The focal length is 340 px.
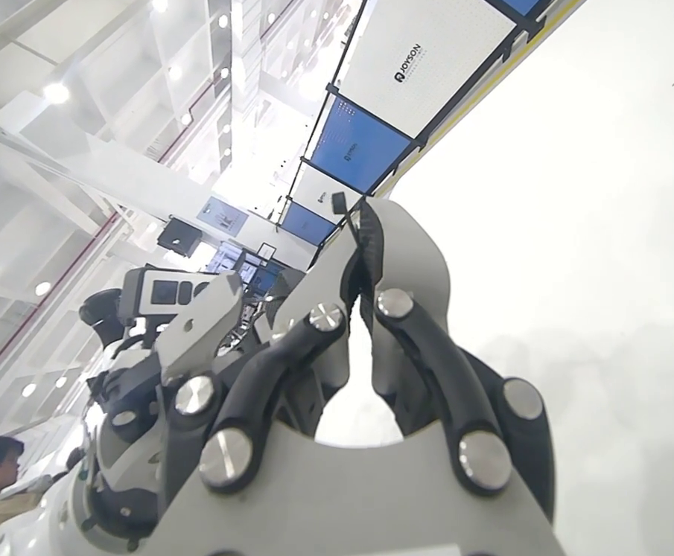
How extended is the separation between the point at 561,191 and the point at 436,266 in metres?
0.182

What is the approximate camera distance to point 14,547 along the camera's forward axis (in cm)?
25.7

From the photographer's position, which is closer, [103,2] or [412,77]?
[412,77]

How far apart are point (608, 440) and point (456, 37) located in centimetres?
242.4

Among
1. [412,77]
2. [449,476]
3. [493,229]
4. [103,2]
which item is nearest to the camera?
[449,476]

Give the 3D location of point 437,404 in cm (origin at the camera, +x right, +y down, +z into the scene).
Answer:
(2.2, 2.6, 7.4)

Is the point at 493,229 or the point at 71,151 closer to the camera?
the point at 493,229

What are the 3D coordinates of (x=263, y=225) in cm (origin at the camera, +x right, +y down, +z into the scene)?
(-90.1, -71.7, 435.1)

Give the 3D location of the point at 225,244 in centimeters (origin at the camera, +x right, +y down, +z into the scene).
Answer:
(-133.2, -46.3, 430.7)

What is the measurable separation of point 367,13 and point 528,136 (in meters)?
2.305

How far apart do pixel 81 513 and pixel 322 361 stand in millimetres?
222

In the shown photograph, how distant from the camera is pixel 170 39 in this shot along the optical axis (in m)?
4.057

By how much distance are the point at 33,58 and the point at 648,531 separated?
15.464ft

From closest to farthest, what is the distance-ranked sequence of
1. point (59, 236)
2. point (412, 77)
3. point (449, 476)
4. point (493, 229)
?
1. point (449, 476)
2. point (493, 229)
3. point (412, 77)
4. point (59, 236)

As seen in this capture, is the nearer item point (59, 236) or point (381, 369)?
point (381, 369)

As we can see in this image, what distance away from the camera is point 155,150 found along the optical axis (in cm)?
487.7

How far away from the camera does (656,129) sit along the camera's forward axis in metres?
0.155

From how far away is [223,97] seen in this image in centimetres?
507.6

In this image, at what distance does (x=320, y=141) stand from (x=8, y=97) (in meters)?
2.742

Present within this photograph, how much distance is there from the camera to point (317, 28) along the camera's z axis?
485.6 cm

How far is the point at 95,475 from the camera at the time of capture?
222 millimetres

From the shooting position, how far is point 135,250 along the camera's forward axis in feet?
17.036

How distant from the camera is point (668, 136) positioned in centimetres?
14.7
